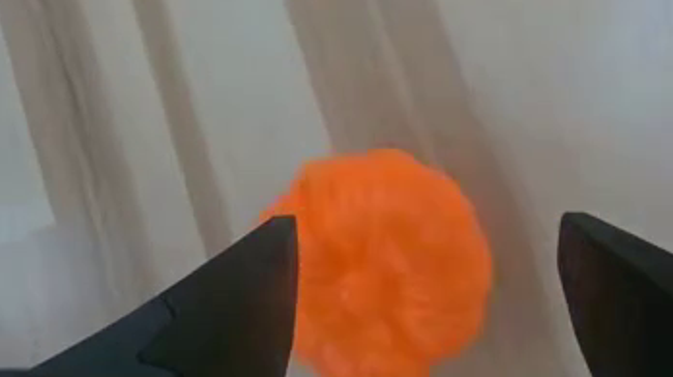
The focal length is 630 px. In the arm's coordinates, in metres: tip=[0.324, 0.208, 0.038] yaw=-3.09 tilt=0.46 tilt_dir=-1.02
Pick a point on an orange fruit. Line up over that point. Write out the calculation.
Orange fruit: pixel (385, 267)
Going straight down, the gripper lands at: (445, 225)
Gap right in the image: about -0.011 m
Gap up in the image: about -0.008 m
Image right, in the arm's axes = (cos(yaw), sin(yaw)) = (cos(-3.09), sin(-3.09)) = (-0.999, -0.052)
Image up, in the arm's axes = (-sin(yaw), cos(yaw)) = (0.052, -0.999)
Move = gap right * image right + gap up * image up = -0.011 * (-0.999, -0.052) + (-0.008) * (0.052, -0.999) = (0.011, 0.009) m
New position = tip + move = (0.324, 0.208) + (0.011, 0.009) = (0.335, 0.217) m
Distance to move = sqrt(0.011^2 + 0.009^2) = 0.014 m
Lined up before moving (within 0.02 m)? 0.014 < 0.02, so yes
